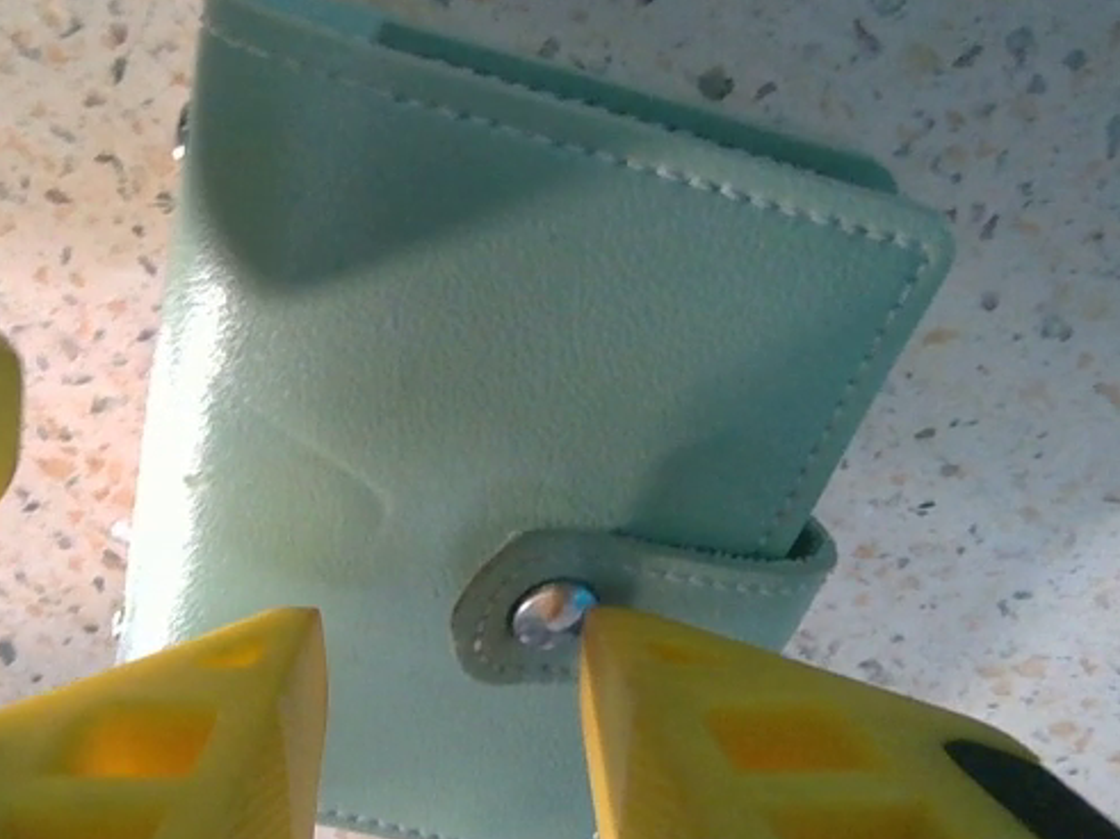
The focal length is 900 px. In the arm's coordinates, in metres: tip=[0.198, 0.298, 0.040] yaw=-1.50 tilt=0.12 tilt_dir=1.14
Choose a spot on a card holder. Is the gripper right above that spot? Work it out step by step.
Card holder: at (505, 381)
Where the gripper would land: (459, 597)
Gap right in the picture ~ 0.004 m
Gap up in the picture ~ 0.028 m
Picture right, in the arm's axes = (cos(yaw), sin(yaw)) = (cos(-1.50), sin(-1.50)) = (0.071, -0.997)
Picture up, in the arm's axes = (-sin(yaw), cos(yaw)) = (0.997, 0.071)
Move = gap right * picture right + gap up * picture up = 0.004 * (0.071, -0.997) + 0.028 * (0.997, 0.071) = (0.028, -0.002) m
New position = tip + move = (0.198, 0.298) + (0.028, -0.002) = (0.226, 0.296) m
Length of the move = sqrt(0.028**2 + (-0.002)**2) = 0.028 m
Lined up (within 0.02 m)? 0.028 >= 0.02, so no
